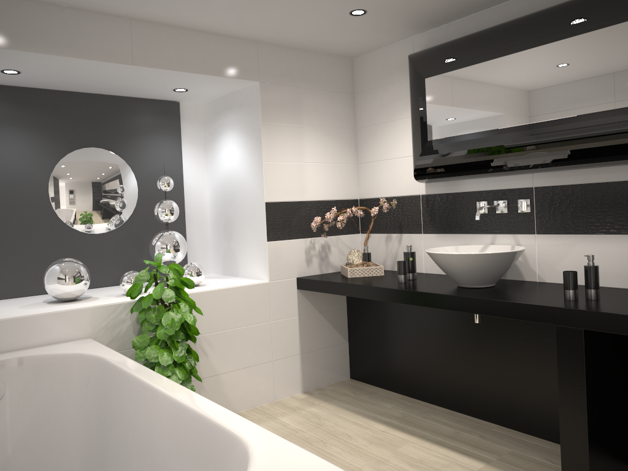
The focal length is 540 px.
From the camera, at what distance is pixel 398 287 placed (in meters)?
3.22

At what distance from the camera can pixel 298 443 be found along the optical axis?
3111 mm

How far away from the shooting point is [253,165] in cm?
391

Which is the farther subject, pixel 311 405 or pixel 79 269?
pixel 311 405

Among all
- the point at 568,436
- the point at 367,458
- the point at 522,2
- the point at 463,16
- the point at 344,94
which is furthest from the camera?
the point at 344,94

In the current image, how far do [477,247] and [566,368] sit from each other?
111cm

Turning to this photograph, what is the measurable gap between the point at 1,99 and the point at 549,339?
3656 mm

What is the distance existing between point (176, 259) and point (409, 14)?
226 cm

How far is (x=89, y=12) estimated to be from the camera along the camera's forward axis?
3098 millimetres

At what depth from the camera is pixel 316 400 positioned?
3814 mm

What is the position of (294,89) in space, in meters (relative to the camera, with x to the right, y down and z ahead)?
(-0.14, -0.94, 3.99)

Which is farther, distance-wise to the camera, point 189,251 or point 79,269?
point 189,251

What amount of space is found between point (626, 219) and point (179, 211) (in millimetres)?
3055

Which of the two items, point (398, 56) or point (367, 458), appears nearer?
point (367, 458)

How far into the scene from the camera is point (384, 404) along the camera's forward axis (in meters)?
3.67

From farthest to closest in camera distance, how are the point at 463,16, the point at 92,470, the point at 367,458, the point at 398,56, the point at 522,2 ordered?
the point at 398,56 → the point at 463,16 → the point at 522,2 → the point at 367,458 → the point at 92,470

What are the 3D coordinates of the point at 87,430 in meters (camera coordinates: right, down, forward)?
(-1.10, 1.03, 2.63)

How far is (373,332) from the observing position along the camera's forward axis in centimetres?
404

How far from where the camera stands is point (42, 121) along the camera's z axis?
145 inches

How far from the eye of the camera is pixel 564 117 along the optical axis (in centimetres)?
276

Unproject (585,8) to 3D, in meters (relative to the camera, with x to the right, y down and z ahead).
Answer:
(1.34, -1.03, 2.68)

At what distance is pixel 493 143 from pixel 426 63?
28.8 inches

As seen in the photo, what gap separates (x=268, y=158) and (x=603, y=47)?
2139 mm
